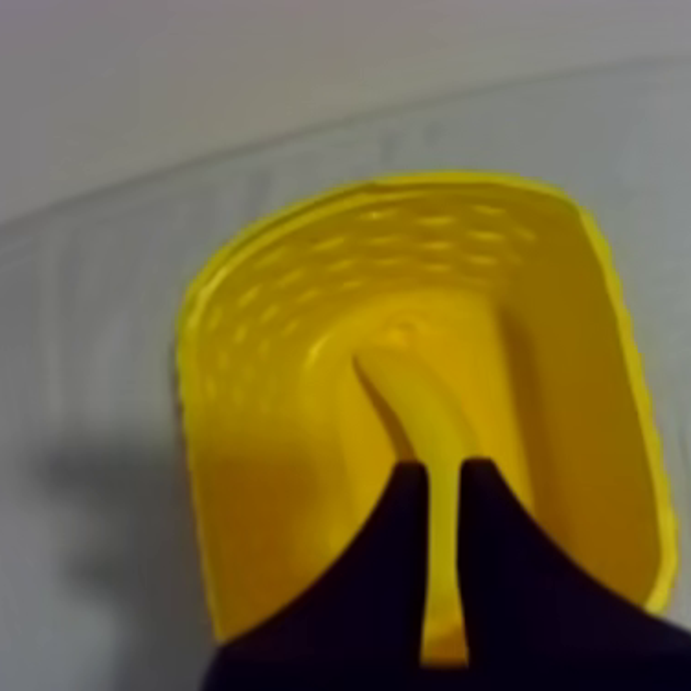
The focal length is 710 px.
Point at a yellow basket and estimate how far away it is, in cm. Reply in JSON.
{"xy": [412, 298], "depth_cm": 40.4}
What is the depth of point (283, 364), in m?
0.387
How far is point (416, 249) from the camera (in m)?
0.365
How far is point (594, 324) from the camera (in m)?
0.308
